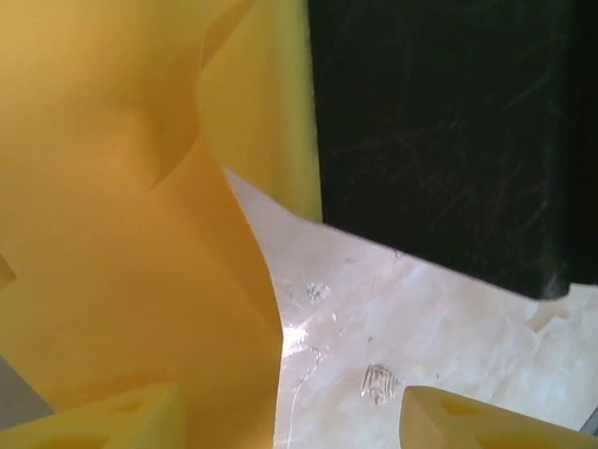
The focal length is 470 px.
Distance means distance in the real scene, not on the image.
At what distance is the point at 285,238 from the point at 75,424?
0.262ft

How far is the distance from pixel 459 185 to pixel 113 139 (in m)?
0.09

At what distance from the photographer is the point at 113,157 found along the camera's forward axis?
0.11m

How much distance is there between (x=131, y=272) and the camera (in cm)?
11.3

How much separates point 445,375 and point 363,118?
14.9 centimetres

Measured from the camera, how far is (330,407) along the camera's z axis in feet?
0.48

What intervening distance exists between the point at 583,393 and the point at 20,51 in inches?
10.79

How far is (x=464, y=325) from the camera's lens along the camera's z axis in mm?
183

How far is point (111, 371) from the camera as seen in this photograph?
109 mm

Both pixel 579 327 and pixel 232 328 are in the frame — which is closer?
pixel 232 328

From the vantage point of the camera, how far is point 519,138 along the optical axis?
0.153 feet

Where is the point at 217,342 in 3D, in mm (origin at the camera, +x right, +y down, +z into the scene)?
(-22, 31, 122)

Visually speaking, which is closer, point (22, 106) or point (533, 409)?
point (22, 106)

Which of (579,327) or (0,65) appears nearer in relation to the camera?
(0,65)

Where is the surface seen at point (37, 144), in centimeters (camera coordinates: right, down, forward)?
(-5.9, -1.8, 10.3)

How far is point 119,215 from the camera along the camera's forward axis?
112mm

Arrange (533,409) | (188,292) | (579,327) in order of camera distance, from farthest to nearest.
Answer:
(579,327), (533,409), (188,292)

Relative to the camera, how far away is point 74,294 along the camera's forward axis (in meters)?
0.11

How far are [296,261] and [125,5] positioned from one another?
81 millimetres

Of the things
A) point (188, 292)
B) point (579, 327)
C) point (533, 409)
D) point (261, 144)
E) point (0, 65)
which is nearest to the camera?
point (261, 144)

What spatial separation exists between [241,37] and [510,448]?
0.07 metres

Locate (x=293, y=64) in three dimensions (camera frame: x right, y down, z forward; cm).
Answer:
(-0.1, -1.9, 5.6)

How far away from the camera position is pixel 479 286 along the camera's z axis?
18.7 centimetres
